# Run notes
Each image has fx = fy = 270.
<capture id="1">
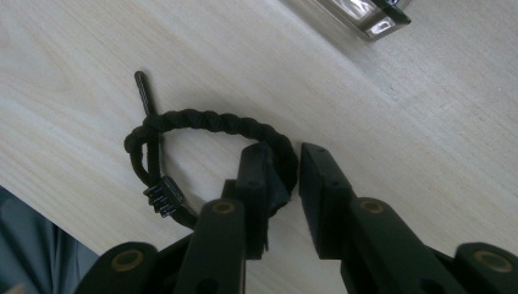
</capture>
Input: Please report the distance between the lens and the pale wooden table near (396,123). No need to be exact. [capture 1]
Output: Somewhere near 107 mm.
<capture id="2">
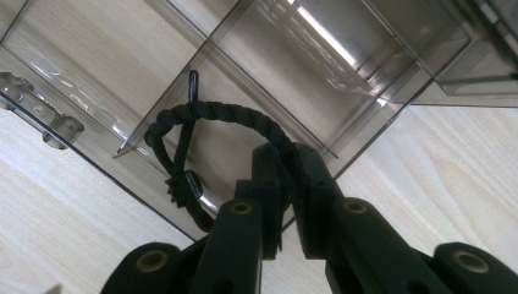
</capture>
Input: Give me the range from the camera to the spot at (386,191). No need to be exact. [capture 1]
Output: About 115 mm.
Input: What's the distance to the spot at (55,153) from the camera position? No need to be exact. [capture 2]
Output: Roughly 130 mm.
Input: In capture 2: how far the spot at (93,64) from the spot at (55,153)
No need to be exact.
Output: It's about 49 mm.
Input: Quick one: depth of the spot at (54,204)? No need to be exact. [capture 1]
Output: I'd estimate 128 mm.
